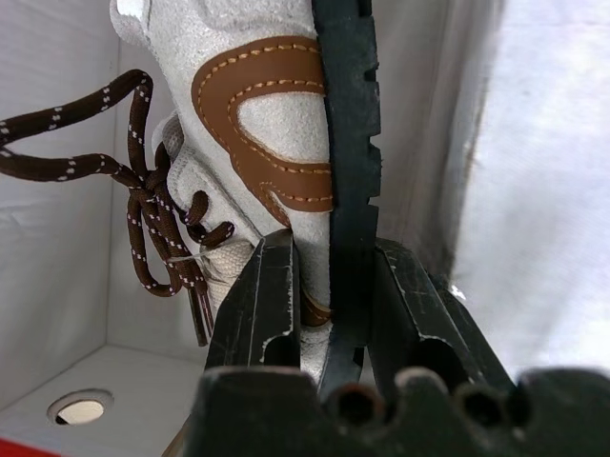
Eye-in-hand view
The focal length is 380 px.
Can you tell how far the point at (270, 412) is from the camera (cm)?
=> 5.1 centimetres.
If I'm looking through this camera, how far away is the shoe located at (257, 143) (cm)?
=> 8.2 centimetres.
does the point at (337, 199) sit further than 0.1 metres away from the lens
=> No.
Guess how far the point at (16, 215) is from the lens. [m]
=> 0.219 metres.
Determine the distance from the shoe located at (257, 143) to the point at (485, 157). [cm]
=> 4.9 centimetres.
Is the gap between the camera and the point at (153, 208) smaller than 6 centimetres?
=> No.
